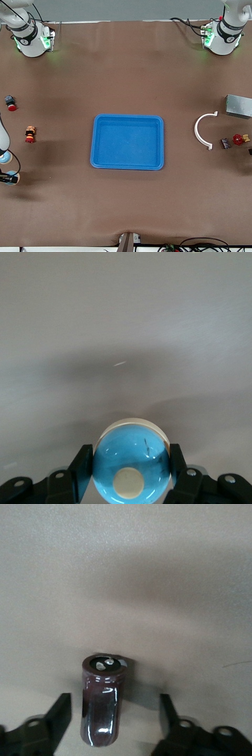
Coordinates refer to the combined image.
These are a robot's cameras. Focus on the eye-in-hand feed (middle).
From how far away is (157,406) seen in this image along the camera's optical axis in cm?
20.4

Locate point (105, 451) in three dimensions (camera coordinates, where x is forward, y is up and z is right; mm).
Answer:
(137, -49, -13)

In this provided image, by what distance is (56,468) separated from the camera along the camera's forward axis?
0.228m

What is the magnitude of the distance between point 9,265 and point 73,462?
197 millimetres

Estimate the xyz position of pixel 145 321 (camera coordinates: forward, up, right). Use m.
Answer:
(0.195, 0.054, 0.019)

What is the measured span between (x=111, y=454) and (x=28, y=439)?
13.5 centimetres

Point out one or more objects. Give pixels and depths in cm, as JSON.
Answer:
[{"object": "blue bell", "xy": [130, 464], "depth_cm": 13.0}]

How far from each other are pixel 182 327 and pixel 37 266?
0.152 meters

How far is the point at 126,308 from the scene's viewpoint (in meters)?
0.197

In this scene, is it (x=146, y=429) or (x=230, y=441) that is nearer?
(x=146, y=429)

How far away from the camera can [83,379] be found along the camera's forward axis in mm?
211

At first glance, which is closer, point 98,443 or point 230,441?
point 98,443

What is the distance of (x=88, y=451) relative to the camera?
14.7 cm

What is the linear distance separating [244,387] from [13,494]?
0.196m

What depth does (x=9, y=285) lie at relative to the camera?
0.689 feet

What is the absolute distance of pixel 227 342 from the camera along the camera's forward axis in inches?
7.33

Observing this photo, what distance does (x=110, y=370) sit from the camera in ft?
0.677

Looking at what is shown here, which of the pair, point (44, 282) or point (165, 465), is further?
point (44, 282)
